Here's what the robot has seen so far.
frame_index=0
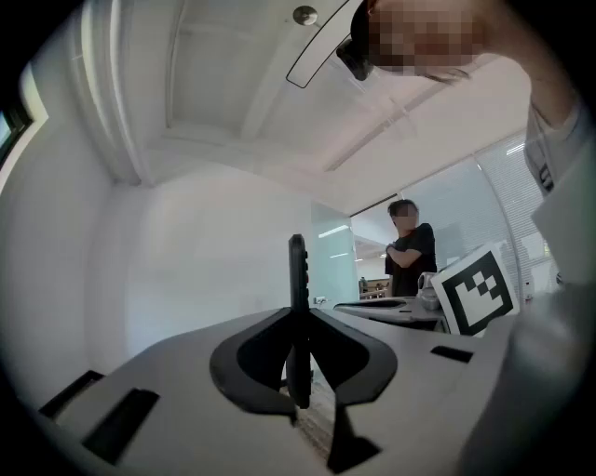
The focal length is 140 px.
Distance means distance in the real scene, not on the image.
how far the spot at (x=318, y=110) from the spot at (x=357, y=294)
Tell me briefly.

I'd say 9.1 ft.

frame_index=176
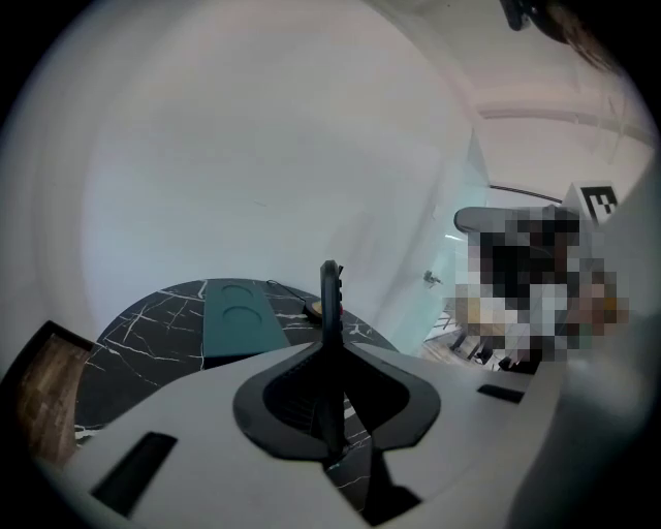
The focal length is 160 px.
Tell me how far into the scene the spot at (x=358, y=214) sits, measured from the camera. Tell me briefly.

Close to 2.3 ft.

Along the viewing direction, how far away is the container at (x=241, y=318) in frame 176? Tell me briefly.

I'd estimate 0.9 ft.

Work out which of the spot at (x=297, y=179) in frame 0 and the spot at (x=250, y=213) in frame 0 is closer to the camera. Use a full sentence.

The spot at (x=250, y=213) in frame 0 is closer to the camera.

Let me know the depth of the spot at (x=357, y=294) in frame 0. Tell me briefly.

Roughly 6.1 ft.

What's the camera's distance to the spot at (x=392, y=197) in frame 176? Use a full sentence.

The camera is 2.5 ft from the spot at (x=392, y=197) in frame 176.

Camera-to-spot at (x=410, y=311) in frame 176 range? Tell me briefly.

I'd say 4.0 ft.

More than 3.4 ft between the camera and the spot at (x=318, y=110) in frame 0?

Yes

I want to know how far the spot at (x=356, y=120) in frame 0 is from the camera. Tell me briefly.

Approximately 5.7 ft.

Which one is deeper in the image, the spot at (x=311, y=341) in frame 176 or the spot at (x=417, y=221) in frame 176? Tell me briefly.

The spot at (x=417, y=221) in frame 176 is farther.

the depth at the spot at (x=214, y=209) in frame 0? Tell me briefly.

The spot at (x=214, y=209) in frame 0 sits about 4.3 ft away.

